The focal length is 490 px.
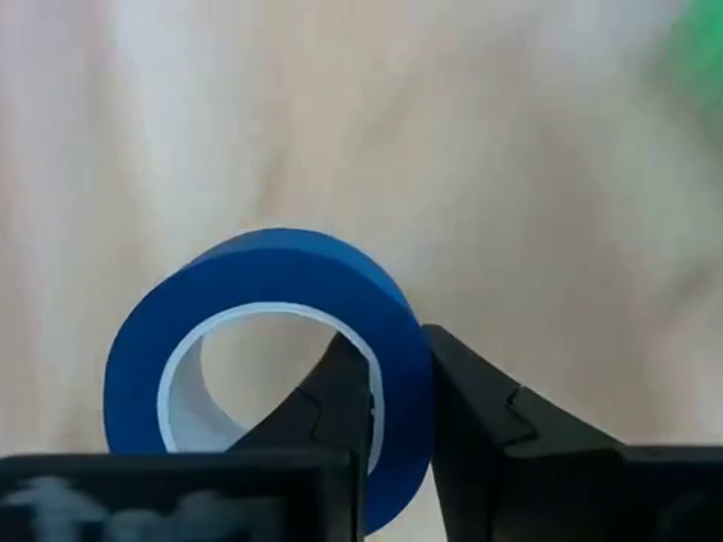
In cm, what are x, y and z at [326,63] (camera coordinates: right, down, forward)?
(-1.1, -6.4, 15.2)

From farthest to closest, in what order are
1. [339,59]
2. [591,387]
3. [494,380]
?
[339,59] > [591,387] > [494,380]

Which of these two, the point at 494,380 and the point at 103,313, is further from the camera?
the point at 103,313

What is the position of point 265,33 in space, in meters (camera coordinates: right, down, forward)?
(-0.031, -0.076, 0.156)

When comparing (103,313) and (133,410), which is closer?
(133,410)

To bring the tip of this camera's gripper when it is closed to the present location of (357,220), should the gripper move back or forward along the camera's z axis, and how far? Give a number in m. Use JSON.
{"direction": "forward", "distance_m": 0.036}

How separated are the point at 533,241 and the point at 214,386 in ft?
0.332

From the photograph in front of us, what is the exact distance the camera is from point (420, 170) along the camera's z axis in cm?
14.4

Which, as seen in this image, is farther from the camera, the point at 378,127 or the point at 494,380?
the point at 378,127

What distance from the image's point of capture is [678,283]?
5.15 inches

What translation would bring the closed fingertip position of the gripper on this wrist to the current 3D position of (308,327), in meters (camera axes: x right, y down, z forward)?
(-0.025, -0.002, 0.034)

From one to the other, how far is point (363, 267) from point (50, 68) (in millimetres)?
150

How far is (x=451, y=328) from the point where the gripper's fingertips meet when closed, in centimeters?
3.2

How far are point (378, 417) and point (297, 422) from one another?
26 millimetres

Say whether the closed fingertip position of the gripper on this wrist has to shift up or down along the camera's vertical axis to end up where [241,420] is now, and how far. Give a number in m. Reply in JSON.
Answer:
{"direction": "down", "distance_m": 0.026}

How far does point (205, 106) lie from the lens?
156mm

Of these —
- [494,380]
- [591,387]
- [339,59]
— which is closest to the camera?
[494,380]

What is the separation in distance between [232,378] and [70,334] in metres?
0.055

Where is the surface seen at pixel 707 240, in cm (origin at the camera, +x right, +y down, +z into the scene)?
(9.2, -0.8, 13.1)

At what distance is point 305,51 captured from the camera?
6.05 inches

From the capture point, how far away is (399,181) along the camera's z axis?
14.5cm

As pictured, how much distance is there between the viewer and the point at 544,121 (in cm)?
14.1

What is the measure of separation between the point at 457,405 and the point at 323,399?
23 mm

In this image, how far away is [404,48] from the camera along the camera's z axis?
0.149m

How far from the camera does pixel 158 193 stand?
0.507 feet

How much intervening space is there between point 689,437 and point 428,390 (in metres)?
0.084

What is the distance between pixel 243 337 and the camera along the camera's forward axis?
0.146 meters
